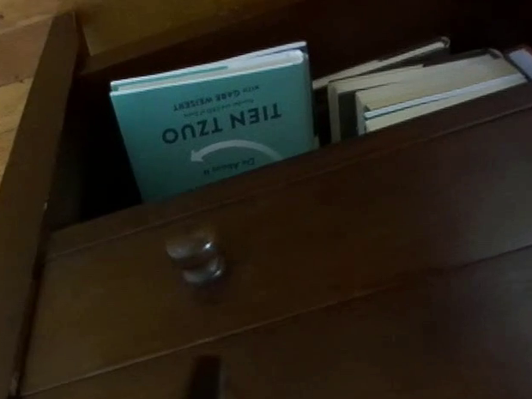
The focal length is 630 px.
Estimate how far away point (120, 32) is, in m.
0.70
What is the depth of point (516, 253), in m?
0.27
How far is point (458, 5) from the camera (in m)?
0.55
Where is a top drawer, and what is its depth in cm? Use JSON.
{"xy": [395, 230], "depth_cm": 29.9}
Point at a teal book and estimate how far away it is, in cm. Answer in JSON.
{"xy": [225, 120], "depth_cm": 52.9}
